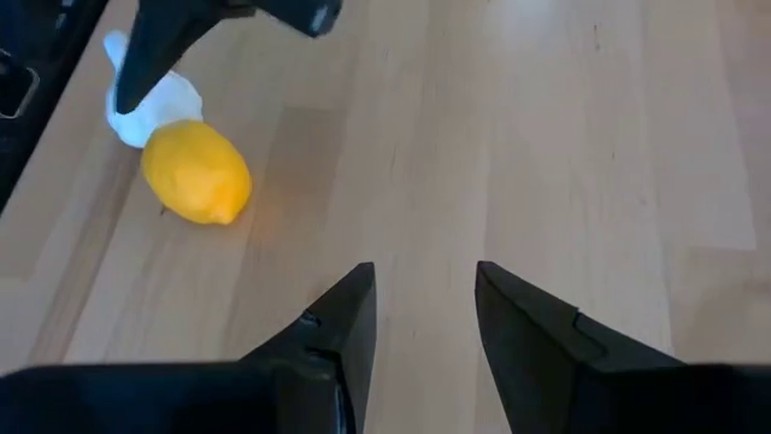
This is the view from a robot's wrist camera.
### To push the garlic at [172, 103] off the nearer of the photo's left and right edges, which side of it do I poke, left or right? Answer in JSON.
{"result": "right"}

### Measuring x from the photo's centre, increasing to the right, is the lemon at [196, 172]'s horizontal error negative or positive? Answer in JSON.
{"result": "negative"}

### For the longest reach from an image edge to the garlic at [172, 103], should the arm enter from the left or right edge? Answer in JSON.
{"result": "right"}

